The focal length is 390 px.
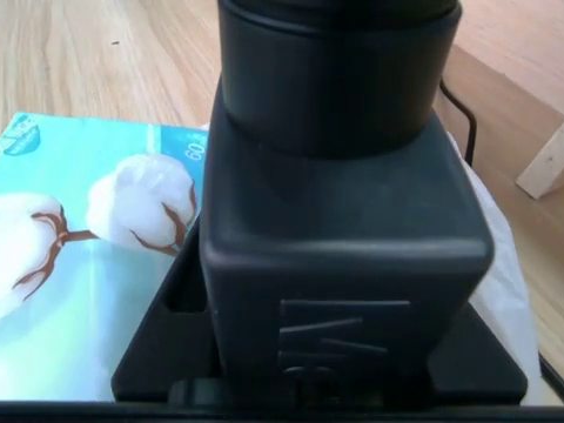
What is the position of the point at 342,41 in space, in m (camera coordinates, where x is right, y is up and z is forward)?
(0.007, 0.020, 0.046)

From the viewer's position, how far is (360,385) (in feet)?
0.242

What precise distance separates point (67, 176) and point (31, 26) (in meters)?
0.305

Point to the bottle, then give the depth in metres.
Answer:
(341,235), 0.050 metres

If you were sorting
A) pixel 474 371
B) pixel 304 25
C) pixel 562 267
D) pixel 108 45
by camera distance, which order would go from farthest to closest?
pixel 108 45 > pixel 562 267 > pixel 474 371 > pixel 304 25

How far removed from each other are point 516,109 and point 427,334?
31.4 cm

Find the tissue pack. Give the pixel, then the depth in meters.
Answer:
[47, 270], 0.111 meters

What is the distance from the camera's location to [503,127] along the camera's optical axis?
0.302 m

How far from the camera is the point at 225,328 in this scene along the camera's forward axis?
5.9 centimetres

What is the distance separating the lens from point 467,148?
294 mm

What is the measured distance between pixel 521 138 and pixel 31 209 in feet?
1.045

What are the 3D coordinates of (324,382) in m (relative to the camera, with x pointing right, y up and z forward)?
(0.008, -0.032, 0.072)

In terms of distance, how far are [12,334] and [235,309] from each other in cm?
7.9

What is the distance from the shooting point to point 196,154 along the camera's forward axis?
161 millimetres

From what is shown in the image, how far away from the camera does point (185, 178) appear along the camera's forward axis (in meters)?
0.153

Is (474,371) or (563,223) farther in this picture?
(563,223)

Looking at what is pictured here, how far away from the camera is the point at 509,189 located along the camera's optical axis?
271mm

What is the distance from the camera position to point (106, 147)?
0.150 m
